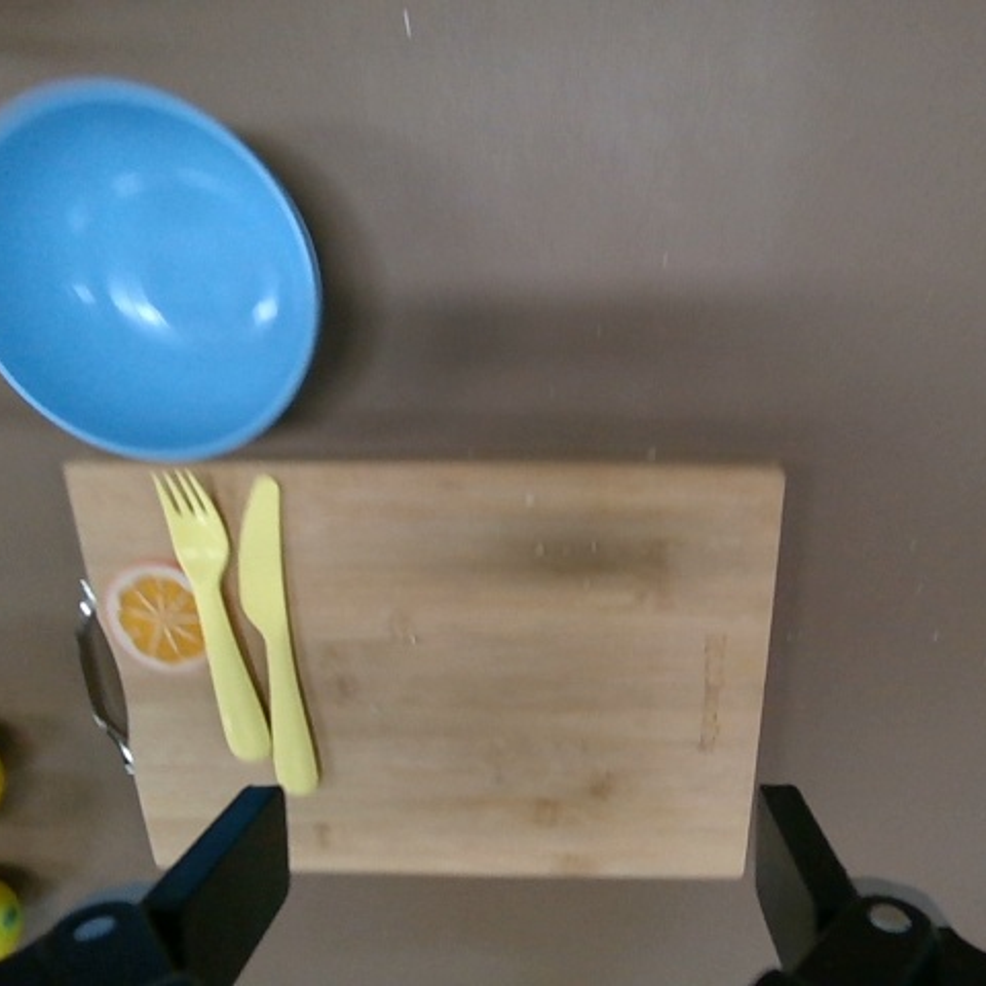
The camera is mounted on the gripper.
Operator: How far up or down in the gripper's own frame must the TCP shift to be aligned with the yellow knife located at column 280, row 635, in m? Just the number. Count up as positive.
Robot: -0.023
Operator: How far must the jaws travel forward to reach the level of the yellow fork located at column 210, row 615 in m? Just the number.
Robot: 0.215
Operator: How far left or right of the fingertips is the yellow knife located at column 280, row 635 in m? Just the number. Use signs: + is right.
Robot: -0.134
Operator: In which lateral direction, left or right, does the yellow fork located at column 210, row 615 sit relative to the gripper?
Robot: left
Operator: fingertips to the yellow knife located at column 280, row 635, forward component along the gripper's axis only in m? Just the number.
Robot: 0.223
